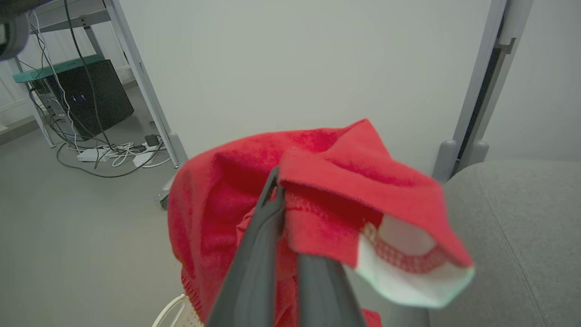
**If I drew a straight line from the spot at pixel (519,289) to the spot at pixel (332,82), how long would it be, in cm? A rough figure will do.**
A string stretched from the spot at pixel (519,289) to the spot at pixel (332,82) would measure 54 cm.

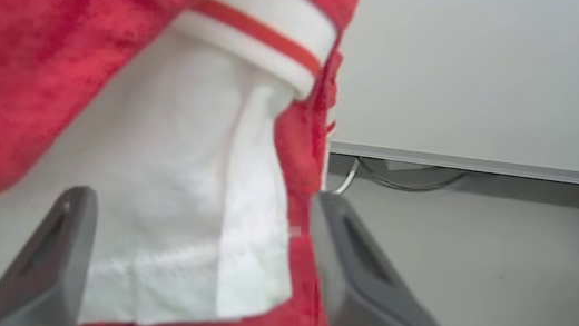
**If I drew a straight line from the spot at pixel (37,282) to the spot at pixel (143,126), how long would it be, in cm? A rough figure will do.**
A string stretched from the spot at pixel (37,282) to the spot at pixel (143,126) would measure 4 cm.

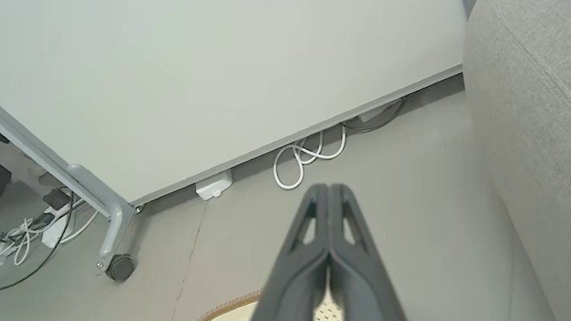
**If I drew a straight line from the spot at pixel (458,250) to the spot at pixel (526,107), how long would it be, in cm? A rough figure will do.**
A string stretched from the spot at pixel (458,250) to the spot at pixel (526,107) would measure 34 cm.

